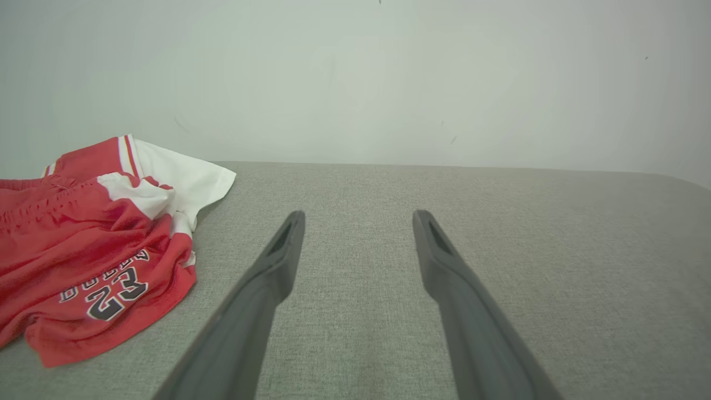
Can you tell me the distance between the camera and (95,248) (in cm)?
19.1

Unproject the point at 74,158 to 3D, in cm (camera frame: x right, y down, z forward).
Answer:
(-31.8, -6.0, 28.6)

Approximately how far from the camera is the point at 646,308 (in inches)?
8.37

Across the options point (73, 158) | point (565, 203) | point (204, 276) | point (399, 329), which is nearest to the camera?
point (399, 329)

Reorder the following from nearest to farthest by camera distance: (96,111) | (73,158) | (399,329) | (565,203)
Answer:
(399,329), (73,158), (565,203), (96,111)

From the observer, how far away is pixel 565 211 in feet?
1.074

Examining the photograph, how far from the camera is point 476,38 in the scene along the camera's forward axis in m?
0.501

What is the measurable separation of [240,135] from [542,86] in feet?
2.116

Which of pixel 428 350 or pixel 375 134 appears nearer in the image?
pixel 428 350

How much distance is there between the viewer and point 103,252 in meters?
0.196

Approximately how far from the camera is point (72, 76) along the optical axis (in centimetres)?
49.0

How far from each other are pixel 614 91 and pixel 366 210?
2.144 ft

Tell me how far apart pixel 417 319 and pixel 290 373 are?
96 mm

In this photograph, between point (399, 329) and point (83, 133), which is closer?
point (399, 329)

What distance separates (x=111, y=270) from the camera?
0.199 metres

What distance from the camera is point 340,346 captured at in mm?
182

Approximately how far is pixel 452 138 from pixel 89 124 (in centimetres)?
77.8

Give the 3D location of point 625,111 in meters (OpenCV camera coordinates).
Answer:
(0.606, -0.226, 0.576)

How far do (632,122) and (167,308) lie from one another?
91.5cm

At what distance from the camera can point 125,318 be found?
18.3 cm

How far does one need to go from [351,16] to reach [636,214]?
0.533m

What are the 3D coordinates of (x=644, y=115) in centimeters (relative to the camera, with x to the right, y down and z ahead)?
(65.8, -22.1, 58.0)

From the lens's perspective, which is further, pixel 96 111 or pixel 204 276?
pixel 96 111
